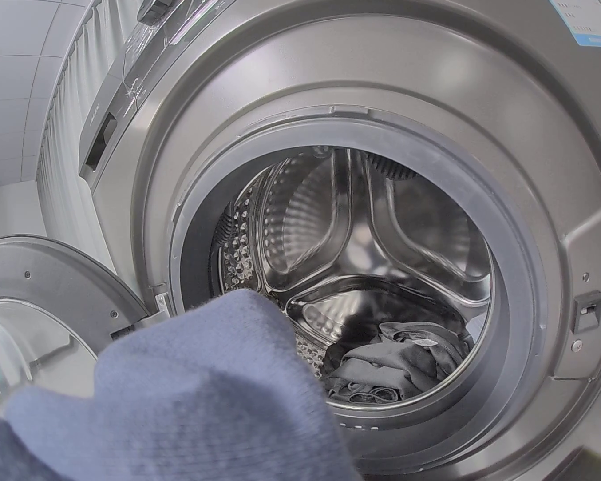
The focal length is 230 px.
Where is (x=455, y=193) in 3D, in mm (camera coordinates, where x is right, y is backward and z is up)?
(80, -110, 25)

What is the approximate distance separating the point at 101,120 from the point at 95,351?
0.973ft

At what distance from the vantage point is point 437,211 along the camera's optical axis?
1.238 feet

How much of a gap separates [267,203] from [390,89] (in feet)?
1.335

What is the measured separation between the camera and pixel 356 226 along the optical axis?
0.419 m

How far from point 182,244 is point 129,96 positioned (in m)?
0.177

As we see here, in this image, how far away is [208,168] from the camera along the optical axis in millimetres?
172

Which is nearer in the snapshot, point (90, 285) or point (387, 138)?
point (387, 138)

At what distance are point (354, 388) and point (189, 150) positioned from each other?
35.8 cm

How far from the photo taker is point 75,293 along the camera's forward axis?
0.622ft

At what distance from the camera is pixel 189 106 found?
0.170m

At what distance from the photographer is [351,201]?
41.5 centimetres

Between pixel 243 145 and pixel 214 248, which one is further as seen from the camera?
pixel 214 248

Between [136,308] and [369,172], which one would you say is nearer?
[136,308]

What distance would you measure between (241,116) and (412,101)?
0.113 m

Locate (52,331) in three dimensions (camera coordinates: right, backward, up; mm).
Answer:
(-300, -166, -106)

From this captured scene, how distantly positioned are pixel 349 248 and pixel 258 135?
319 millimetres

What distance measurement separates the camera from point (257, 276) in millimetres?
542

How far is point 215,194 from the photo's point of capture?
0.188m

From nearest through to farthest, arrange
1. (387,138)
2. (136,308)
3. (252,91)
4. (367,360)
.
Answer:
(387,138)
(252,91)
(136,308)
(367,360)

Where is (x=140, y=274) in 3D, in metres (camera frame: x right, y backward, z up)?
(-0.208, -0.254, -0.041)

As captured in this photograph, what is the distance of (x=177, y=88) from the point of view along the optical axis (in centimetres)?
16.4

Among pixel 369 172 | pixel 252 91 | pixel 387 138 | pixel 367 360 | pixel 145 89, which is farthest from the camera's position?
pixel 369 172
